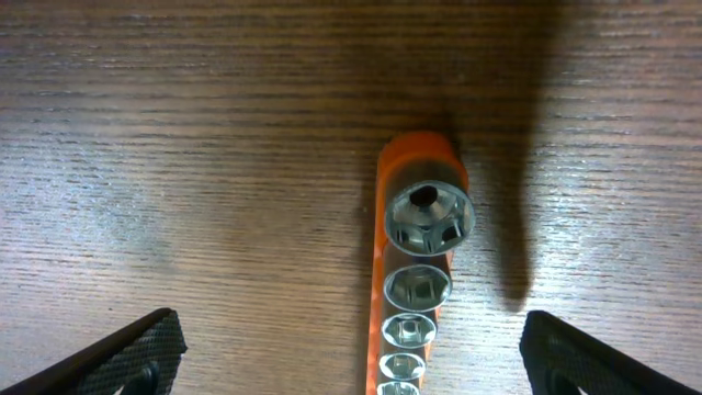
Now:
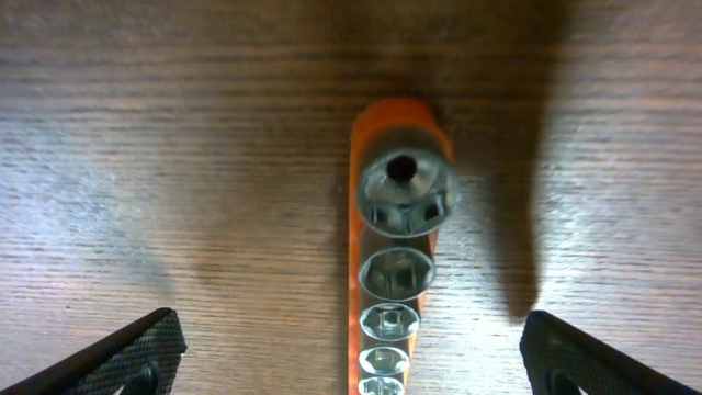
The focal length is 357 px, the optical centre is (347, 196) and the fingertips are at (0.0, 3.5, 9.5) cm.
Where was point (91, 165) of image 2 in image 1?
[144, 182]
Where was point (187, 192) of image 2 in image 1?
[227, 209]
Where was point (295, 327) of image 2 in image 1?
[318, 334]
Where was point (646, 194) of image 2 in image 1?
[647, 220]
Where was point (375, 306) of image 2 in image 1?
[396, 316]
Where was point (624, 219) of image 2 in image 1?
[627, 242]
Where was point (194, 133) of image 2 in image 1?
[239, 157]
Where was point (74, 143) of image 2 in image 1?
[132, 163]
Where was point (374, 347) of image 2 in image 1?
[394, 353]
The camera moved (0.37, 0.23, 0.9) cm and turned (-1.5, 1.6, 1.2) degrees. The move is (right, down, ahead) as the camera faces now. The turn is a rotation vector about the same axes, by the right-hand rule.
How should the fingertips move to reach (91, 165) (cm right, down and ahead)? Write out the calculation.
Match in image 1: (144, 182)
Lens distortion: small
Corrected for the turn = (144, 182) rotated by (1.5, -1.6, -1.2) degrees = (130, 177)
Shift in x = 130 - 91 = 39 px
Pixels from centre = 130 - 347 = -217 px
Depth = (focal length × move right - pixels from centre × move ahead) / shift = (357 × 0.37 - (-217) × 0.9) / 39 = (132.09 - (-195.3)) / 39 = 327.39 / 39 = 8.4 cm
Right of the camera = (x - centre x) × depth / focal length = (91 - 347) × 8.4 / 357 = -6.0 cm
Down from the camera = (y - centre y) × depth / focal length = (165 - 196) × 8.4 / 357 = -0.7 cm
Offset = (right, down, depth) - fingertips = (-6.0, -0.7, 8.4) - (0.0, 3.5, 9.5) = (-6.0, -4.2, -1.1) cm
Would the fingertips close on that exact spot? no
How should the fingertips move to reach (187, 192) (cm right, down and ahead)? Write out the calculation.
Match in image 1: (227, 209)
Lens distortion: small
Corrected for the turn = (227, 209) rotated by (1.5, -1.6, -1.2) degrees = (216, 202)
Shift in x = 216 - 187 = 29 px
Pixels from centre = 216 - 347 = -131 px
Depth = (focal length × move right - pixels from centre × move ahead) / shift = (357 × 0.37 - (-131) × 0.9) / 29 = (132.09 - (-117.9)) / 29 = 249.99 / 29 = 8.6 cm
Right of the camera = (x - centre x) × depth / focal length = (187 - 347) × 8.6 / 357 = -3.9 cm
Down from the camera = (y - centre y) × depth / focal length = (192 - 196) × 8.6 / 357 = -0.1 cm
Offset = (right, down, depth) - fingertips = (-3.9, -0.1, 8.6) - (0.0, 3.5, 9.5) = (-3.9, -3.6, -0.9) cm
Would the fingertips close on that exact spot? no
